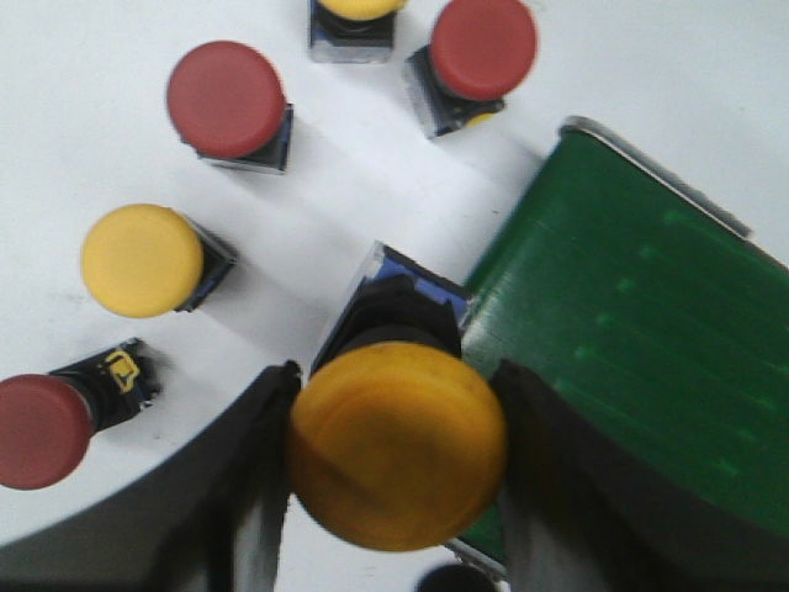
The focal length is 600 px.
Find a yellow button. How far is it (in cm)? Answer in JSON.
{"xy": [143, 249], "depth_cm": 19.8}
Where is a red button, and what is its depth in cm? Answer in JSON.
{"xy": [226, 99], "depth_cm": 20.0}
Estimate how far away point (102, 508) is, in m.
0.071
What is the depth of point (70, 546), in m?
0.062
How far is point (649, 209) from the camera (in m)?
0.224
